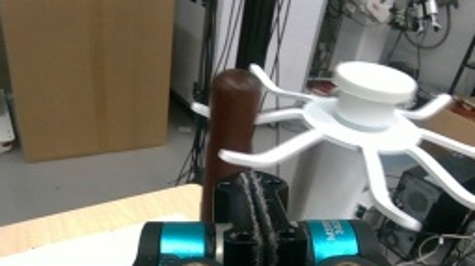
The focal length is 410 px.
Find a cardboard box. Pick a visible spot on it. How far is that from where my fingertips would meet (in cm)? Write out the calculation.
Where the fingertips would meet: at (237, 214), depth ≈ 11.2 cm
Cardboard box: at (84, 15), depth ≈ 171.0 cm
Ahead = object depth - fingertip depth = 171.0 - 11.2 = 159.8 cm
Right of the fingertips ≈ -52.0 cm
Down from the fingertips ≈ -74.8 cm
Distance = sqrt(ahead^2 + right^2 + down^2) = sqrt(159.8^2 + (-52.0)^2 + (-74.8)^2) = 183.9 cm
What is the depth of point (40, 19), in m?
1.644
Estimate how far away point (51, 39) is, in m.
1.708
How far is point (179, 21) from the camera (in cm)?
231.1
